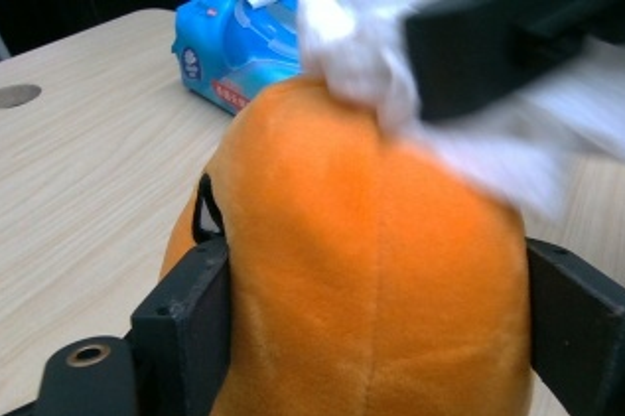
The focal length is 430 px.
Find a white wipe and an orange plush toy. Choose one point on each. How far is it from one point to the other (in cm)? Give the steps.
White wipe: pixel (470, 119), depth ~ 8.9 cm
Orange plush toy: pixel (363, 296), depth ~ 7.4 cm
Difference in the image plane ~ 4.2 cm
Depth difference = 8.9 - 7.4 = 1.5 cm
Distance = sqrt(difference in the image plane**2 + depth difference**2) = sqrt(4.2**2 + 1.5**2) = 4.5 cm
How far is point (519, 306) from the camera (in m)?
0.083
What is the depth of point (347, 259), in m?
0.074
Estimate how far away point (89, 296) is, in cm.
21.9
